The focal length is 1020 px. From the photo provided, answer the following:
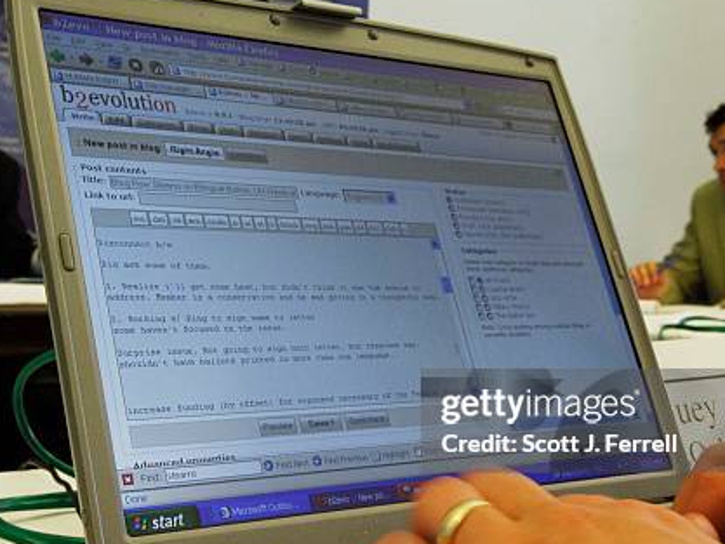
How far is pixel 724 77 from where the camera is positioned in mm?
4381

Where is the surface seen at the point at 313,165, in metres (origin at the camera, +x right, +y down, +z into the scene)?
(-0.03, -0.06, 0.53)

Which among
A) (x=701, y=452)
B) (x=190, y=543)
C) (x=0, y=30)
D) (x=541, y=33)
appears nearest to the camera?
(x=190, y=543)

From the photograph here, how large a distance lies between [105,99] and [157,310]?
0.35ft

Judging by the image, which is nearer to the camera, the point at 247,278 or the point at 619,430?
the point at 247,278

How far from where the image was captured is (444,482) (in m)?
0.36

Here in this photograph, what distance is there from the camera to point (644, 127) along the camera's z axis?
4.17m

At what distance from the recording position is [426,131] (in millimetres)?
586

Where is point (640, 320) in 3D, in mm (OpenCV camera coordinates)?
(168, 29, 624)

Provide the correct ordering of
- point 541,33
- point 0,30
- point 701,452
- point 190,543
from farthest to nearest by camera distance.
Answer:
point 541,33 > point 0,30 > point 701,452 > point 190,543

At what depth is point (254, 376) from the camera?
47 cm

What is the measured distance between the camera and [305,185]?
524 millimetres

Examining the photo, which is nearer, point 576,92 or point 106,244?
point 106,244

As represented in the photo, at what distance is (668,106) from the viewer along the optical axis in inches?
167

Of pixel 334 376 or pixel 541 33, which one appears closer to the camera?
pixel 334 376

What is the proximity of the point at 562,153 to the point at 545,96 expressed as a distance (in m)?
0.04

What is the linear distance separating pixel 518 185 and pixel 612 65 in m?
3.66

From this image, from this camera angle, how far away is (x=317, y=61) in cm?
56

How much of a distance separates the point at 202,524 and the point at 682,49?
13.8 ft

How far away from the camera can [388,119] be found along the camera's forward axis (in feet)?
1.88

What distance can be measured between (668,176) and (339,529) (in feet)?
13.1

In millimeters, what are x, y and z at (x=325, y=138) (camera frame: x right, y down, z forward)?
(-19, -71, 543)

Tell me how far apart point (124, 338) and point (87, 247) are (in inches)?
1.7
